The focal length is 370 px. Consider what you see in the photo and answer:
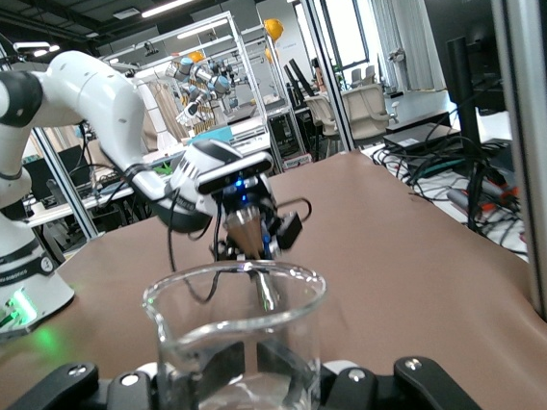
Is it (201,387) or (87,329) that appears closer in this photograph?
(201,387)

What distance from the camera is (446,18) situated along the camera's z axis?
953 millimetres

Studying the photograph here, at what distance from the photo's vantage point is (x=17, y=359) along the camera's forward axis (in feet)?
2.626

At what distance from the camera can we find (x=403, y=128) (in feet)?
4.609

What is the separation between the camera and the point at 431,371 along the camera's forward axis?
10.4cm

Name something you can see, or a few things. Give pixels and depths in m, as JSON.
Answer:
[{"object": "jigger", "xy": [251, 229], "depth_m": 0.460}, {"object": "cup", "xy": [235, 344], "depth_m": 0.100}]

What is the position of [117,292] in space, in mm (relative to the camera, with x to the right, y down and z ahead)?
(-405, 226, 968)

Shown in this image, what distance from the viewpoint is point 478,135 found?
2.894 ft

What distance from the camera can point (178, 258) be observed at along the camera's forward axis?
1035mm

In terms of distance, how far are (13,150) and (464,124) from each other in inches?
41.34

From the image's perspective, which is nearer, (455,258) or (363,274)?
(455,258)

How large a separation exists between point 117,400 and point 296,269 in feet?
0.251

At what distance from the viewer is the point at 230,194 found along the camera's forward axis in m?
0.461

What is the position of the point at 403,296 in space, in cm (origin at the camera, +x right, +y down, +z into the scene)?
(20.1, 14.2, 57.0)

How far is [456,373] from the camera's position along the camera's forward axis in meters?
0.415

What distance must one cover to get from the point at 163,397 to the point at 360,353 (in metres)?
0.436

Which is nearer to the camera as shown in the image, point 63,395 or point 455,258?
point 63,395

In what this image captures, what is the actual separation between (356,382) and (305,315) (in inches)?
1.10
